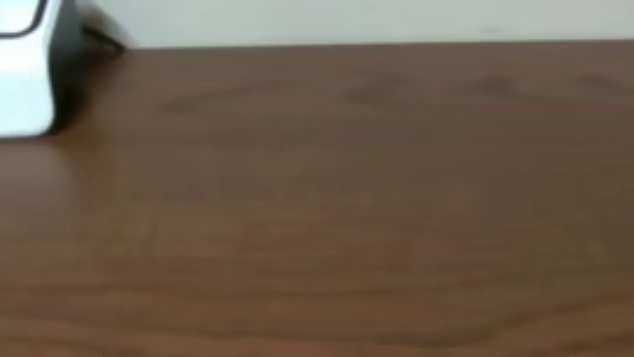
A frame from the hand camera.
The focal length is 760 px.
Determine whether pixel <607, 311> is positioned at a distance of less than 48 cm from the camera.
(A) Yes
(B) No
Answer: (A)
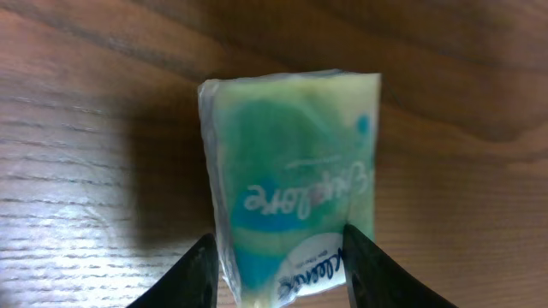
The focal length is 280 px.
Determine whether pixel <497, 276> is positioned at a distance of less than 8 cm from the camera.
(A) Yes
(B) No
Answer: (B)
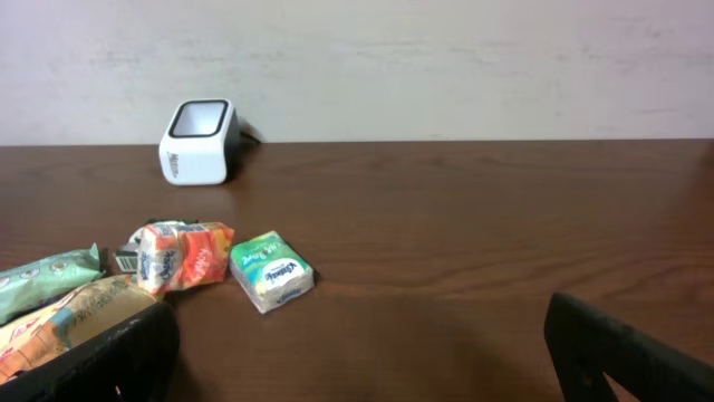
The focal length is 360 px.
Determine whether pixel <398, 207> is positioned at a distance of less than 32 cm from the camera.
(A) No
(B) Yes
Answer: (A)
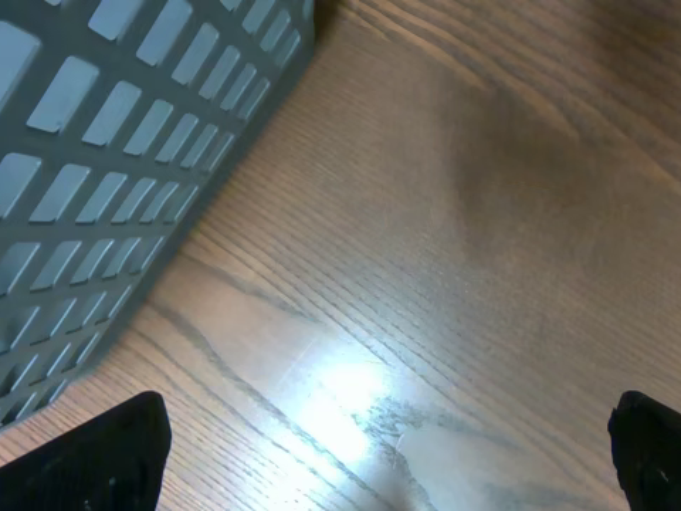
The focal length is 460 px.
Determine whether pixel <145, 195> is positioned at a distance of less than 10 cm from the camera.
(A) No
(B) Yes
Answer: (A)
